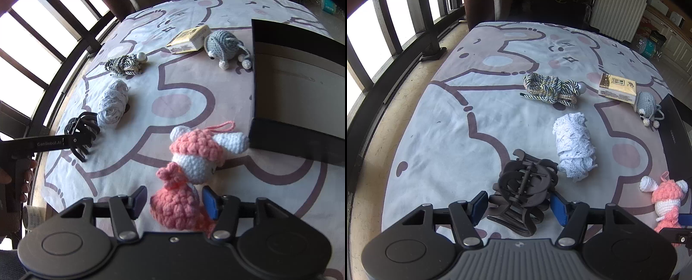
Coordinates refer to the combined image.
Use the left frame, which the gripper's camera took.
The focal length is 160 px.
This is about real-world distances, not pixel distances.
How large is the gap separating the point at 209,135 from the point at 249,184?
0.080m

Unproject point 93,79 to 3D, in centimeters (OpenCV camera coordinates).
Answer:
(-21.5, -18.5, 35.4)

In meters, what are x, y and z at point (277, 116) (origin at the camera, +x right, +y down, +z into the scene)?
(0.125, -0.041, 0.166)

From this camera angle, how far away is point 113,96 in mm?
232

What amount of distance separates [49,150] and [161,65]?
23.1 cm

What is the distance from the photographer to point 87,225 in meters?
0.056

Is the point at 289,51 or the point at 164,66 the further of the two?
the point at 164,66

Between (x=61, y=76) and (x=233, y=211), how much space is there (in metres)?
0.628

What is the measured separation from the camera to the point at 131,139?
233mm

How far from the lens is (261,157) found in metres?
0.163

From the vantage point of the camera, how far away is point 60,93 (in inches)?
20.02

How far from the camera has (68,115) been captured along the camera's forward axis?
34.5 cm

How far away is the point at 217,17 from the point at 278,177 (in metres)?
0.366

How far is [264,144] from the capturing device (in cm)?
14.8

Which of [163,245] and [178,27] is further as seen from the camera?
[178,27]

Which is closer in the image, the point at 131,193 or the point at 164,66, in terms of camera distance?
the point at 131,193

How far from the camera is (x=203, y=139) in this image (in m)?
0.122
